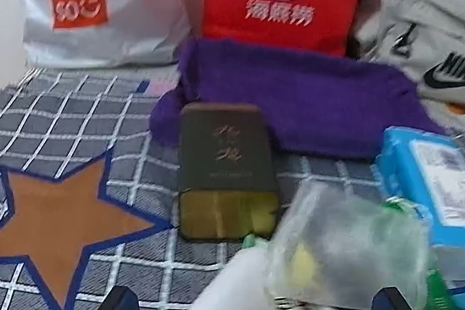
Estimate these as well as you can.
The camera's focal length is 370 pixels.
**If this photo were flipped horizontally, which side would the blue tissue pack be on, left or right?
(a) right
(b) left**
(b) left

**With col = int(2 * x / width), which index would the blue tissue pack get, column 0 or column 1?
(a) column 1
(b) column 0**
(a) column 1

